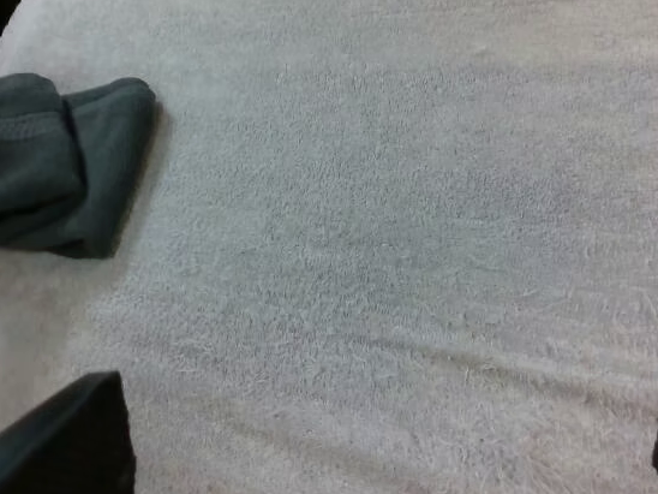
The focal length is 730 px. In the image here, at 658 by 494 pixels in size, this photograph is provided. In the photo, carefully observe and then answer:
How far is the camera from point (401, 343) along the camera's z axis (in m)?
0.422

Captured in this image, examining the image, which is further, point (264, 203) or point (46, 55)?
point (46, 55)

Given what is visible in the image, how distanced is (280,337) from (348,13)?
0.848 feet

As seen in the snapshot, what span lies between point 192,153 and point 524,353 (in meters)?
0.305

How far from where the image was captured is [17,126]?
0.603 metres

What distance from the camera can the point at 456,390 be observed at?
0.395m

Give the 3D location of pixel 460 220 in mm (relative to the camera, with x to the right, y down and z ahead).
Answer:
(79, -16, 440)

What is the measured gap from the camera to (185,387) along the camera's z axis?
1.558 ft

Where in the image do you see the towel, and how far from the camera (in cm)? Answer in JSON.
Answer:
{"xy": [41, 179], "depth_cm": 56.1}

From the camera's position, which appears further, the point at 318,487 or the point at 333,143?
the point at 333,143

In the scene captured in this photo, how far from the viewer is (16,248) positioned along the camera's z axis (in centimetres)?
60.8

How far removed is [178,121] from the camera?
1.941 ft

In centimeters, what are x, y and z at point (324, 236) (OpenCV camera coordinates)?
(-0.3, -0.7, 48.0)

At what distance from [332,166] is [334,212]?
0.037 m

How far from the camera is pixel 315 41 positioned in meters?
0.564

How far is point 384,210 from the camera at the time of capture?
1.533ft

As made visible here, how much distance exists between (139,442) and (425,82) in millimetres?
303

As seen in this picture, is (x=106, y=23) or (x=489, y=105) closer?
(x=489, y=105)
